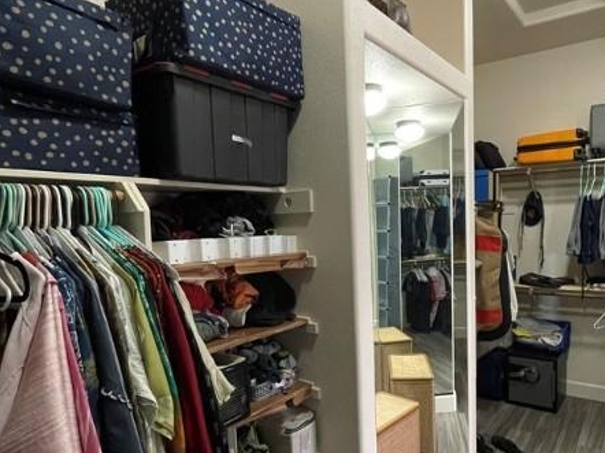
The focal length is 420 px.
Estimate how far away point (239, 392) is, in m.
1.24
